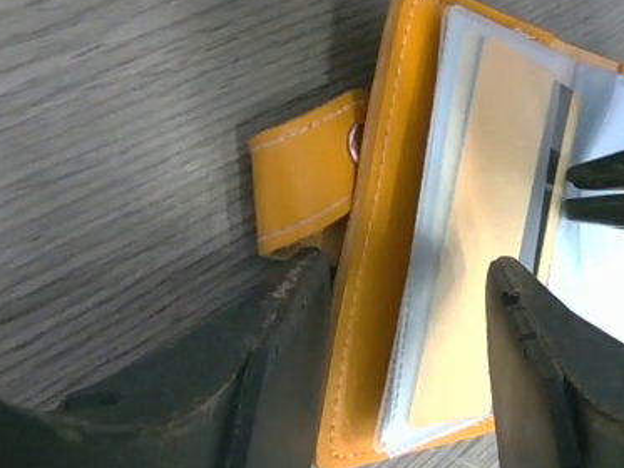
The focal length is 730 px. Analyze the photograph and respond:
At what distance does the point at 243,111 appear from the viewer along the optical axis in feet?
0.46

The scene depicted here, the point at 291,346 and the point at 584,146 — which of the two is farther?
the point at 584,146

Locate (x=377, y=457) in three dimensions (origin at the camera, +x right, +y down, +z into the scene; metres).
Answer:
(0.014, 0.047, 0.156)

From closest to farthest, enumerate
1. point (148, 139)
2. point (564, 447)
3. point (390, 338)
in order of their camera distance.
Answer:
point (564, 447)
point (148, 139)
point (390, 338)

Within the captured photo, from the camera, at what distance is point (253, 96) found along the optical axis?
0.14 metres

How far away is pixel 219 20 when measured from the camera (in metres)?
0.13

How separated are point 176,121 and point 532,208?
0.09 metres

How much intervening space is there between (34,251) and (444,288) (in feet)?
0.26

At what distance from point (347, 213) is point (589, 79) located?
0.269 feet

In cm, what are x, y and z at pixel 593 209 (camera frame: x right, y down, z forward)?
(7.1, -0.6, 17.5)

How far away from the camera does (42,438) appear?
45 millimetres

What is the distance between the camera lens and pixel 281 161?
13.7cm

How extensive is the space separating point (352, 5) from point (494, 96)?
0.121ft

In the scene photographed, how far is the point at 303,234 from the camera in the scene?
0.467 ft

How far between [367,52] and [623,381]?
98 millimetres

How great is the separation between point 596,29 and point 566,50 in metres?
0.03

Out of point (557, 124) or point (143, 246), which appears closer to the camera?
point (143, 246)

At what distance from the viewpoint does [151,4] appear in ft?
0.42

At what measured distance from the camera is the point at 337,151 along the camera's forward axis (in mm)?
140

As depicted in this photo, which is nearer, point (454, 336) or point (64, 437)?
point (64, 437)

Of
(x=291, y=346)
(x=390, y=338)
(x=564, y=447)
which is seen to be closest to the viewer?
(x=564, y=447)

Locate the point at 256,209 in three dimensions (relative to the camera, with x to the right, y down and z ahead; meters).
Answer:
(-0.010, -0.005, 0.142)

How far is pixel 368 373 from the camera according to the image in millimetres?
151
